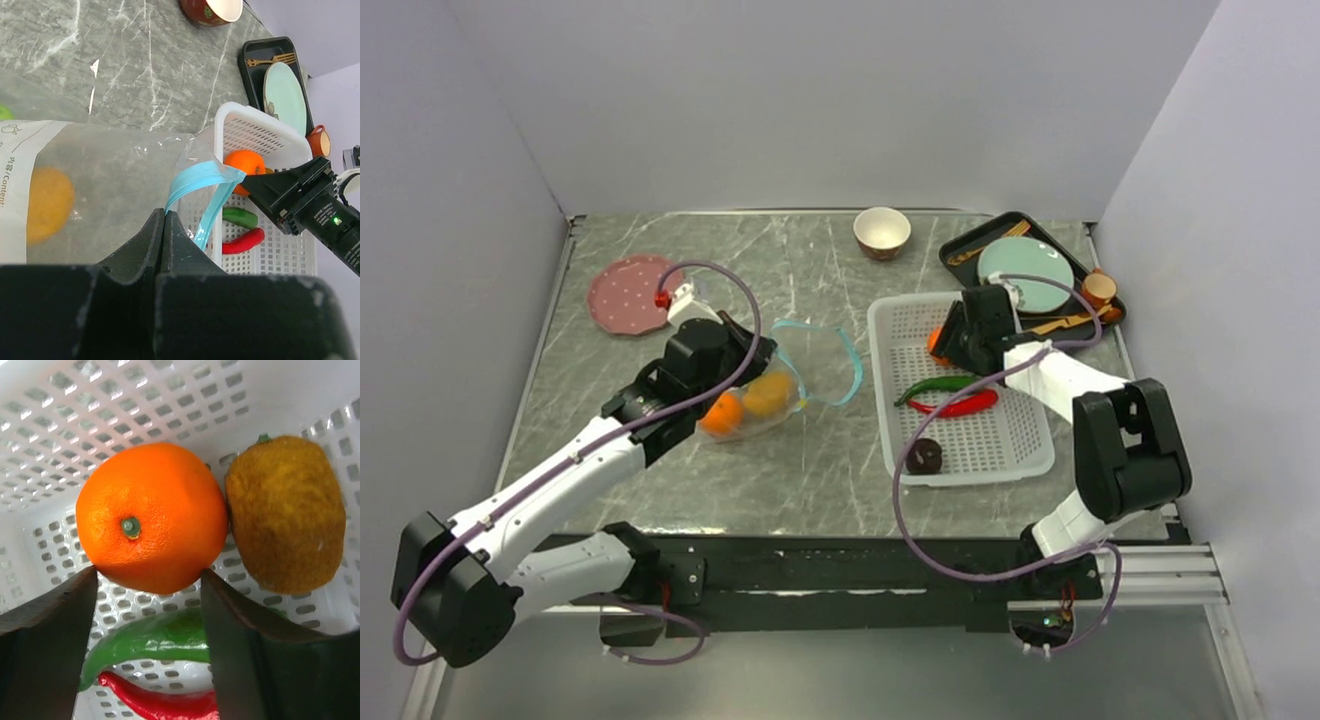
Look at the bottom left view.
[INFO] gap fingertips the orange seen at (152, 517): 37 mm.
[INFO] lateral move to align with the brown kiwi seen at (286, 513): Right: 54 mm.
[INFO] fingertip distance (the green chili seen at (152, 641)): 50 mm.
